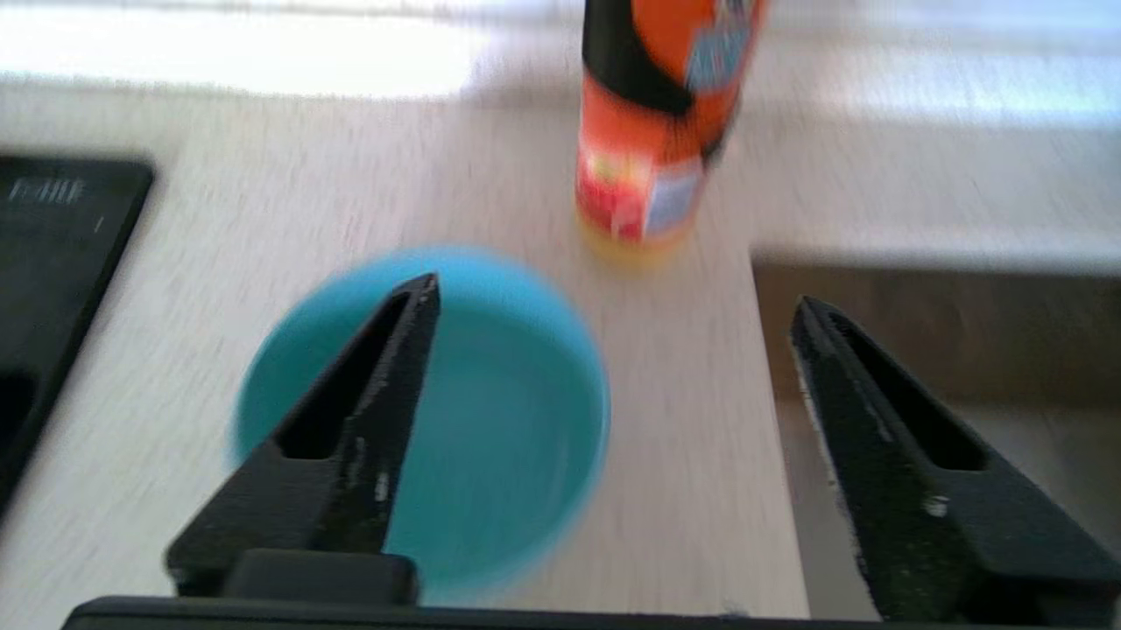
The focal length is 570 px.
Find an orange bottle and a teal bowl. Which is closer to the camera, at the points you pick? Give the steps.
Orange bottle: at (667, 46), depth ≈ 16.8 cm
Teal bowl: at (508, 447), depth ≈ 21.6 cm
Depths: 16.8 < 21.6
Answer: orange bottle
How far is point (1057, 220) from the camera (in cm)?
30.0
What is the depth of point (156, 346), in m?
0.227
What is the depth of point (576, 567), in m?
0.195
